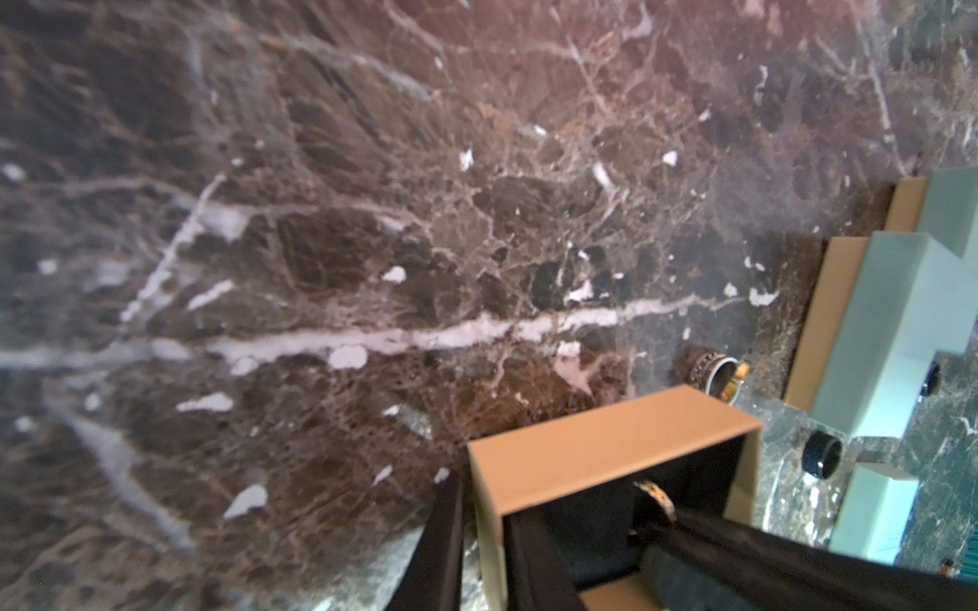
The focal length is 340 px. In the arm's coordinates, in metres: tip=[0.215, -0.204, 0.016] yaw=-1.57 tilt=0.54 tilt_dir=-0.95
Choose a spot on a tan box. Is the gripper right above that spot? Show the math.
Tan box: at (538, 463)
Where the gripper would land: (480, 490)
Error right in the picture ≈ 0.009 m
Error up in the picture ≈ 0.013 m
Picture right, in the arm's axes = (cos(yaw), sin(yaw)) = (cos(-1.57), sin(-1.57)) = (0.001, -1.000)
Picture up, in the arm's axes = (-sin(yaw), cos(yaw)) = (1.000, 0.001)
Move = error right × picture right + error up × picture up = 0.009 × (0.001, -1.000) + 0.013 × (1.000, 0.001) = (0.013, -0.009) m
Target = tip + move = (0.215, -0.204) + (0.013, -0.009) = (0.228, -0.213) m
Distance to move = √(0.013² + (-0.009)²) = 0.016 m
Lined up (within 0.02 m)? 0.016 < 0.02, so yes
